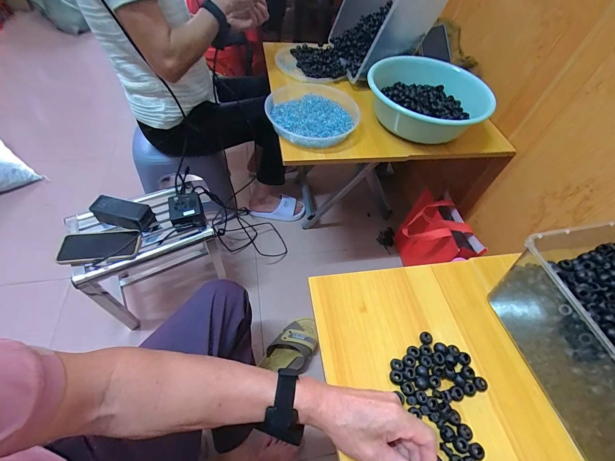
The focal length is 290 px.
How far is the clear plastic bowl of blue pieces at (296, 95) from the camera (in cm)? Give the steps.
Opposite edges: (265, 112), (360, 112)
Actual span ≈ 23.2 cm
Span in the image = 360 - 265 = 95 px
Distance = focal length · actual span / span in the image = 290 · 23.2 / 95 = 70.8 cm
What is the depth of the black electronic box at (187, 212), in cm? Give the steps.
Opposite edges: (177, 193), (186, 229)
Actual span ≈ 9.1 cm
Span in the image = √((186 - 177)² + (229 - 193)²) = 37 px
Distance = focal length · actual span / span in the image = 290 · 9.1 / 37 = 71.3 cm
